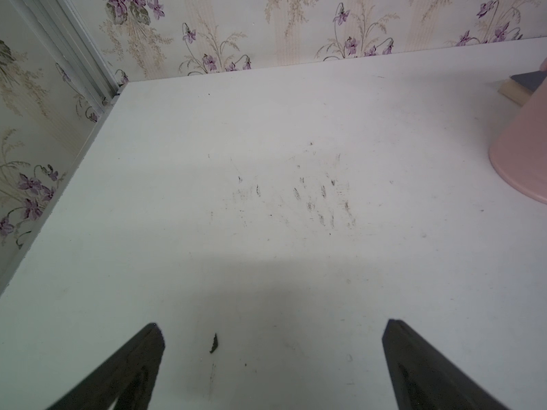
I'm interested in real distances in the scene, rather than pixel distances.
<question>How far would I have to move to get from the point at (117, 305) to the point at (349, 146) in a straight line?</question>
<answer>About 10.1 in.</answer>
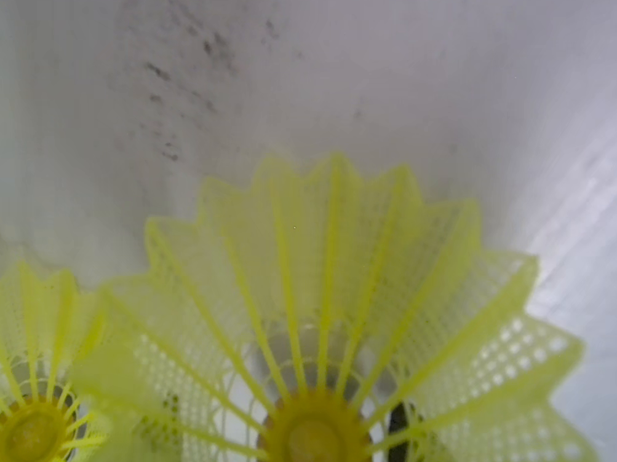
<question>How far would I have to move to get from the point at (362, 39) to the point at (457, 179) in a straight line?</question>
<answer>About 1.2 in.</answer>
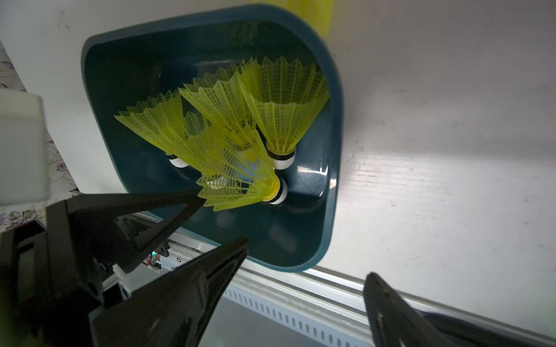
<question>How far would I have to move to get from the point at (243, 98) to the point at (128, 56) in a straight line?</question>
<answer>About 5.3 in.</answer>
